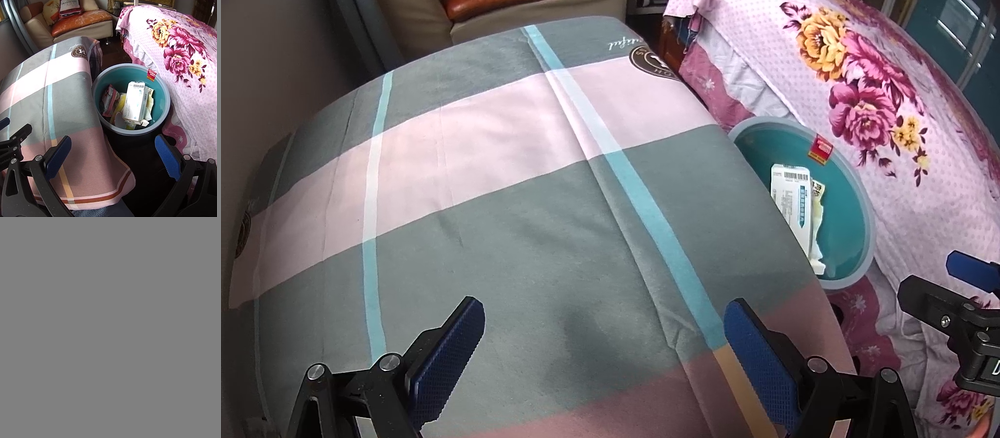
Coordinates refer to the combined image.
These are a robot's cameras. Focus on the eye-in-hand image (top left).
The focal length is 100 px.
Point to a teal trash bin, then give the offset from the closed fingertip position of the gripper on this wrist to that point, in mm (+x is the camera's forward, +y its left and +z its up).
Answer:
(162, 93), offset (164, -165, 83)

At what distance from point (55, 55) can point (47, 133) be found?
0.297 meters

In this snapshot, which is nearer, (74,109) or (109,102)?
(74,109)

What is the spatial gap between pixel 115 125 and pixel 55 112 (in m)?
0.184

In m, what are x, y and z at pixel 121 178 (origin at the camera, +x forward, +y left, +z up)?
(0.202, -0.028, -0.167)

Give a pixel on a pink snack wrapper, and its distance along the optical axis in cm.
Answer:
(109, 100), 35.0 cm

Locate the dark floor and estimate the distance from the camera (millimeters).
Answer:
[140, 158], 481 millimeters

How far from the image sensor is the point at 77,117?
0.207m

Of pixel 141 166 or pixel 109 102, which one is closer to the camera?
pixel 109 102

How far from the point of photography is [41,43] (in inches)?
27.81

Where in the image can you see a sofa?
[75,21]

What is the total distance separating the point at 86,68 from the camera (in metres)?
0.279

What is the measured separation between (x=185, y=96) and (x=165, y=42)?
21.4 cm

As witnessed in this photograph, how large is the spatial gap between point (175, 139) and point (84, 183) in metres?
0.511

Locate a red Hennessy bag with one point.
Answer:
(69, 6)

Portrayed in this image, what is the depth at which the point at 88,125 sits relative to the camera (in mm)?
199

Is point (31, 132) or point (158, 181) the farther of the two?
point (158, 181)

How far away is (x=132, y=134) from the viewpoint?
0.236 m

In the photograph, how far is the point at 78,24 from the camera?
0.706m

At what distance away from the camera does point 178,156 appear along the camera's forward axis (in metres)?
0.062

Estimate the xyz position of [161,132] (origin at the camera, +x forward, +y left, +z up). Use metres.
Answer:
(0.501, -0.288, -0.136)

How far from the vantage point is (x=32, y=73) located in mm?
299

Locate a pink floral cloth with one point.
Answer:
(206, 83)
